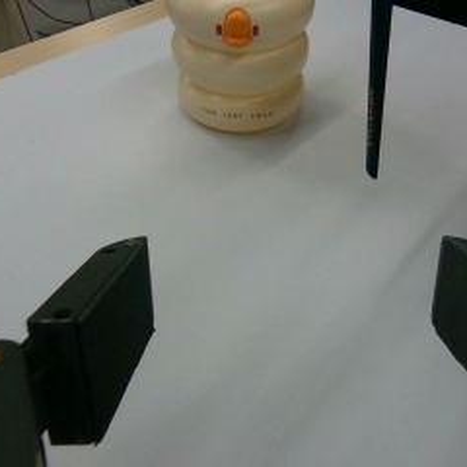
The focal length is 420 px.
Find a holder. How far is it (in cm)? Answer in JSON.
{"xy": [242, 63], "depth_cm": 28.3}
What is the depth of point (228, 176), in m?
0.30
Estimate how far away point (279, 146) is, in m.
0.33
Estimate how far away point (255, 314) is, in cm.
22.7
